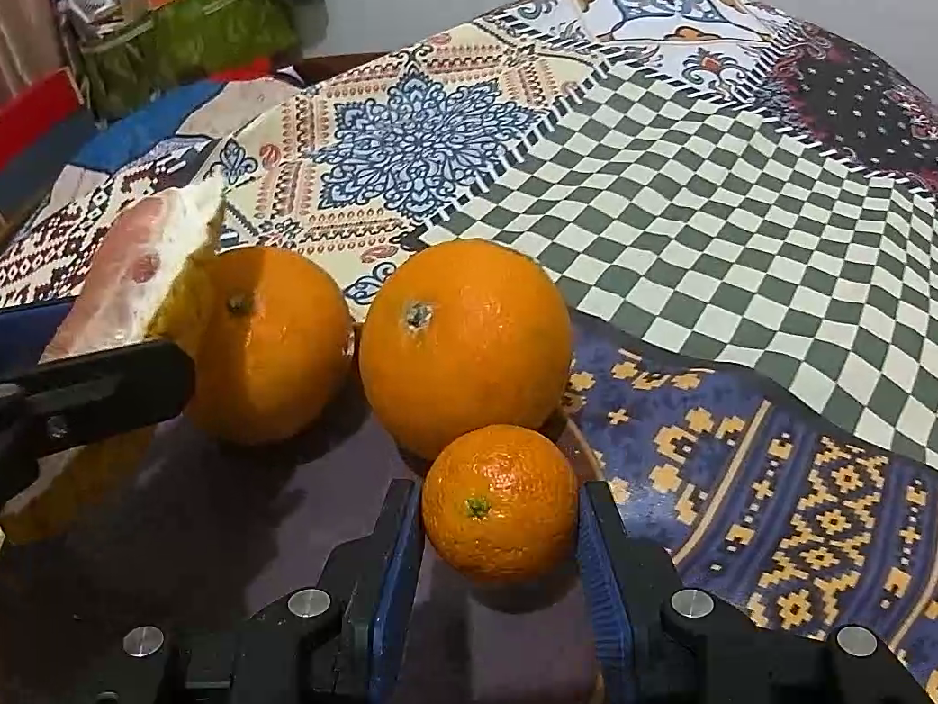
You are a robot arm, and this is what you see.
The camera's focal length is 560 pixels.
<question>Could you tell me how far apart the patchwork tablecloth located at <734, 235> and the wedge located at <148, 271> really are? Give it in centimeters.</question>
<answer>22.5 centimetres</answer>
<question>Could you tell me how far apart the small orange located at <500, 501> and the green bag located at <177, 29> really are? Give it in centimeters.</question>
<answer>148.9 centimetres</answer>
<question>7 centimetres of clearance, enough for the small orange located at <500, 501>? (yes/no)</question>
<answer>yes</answer>
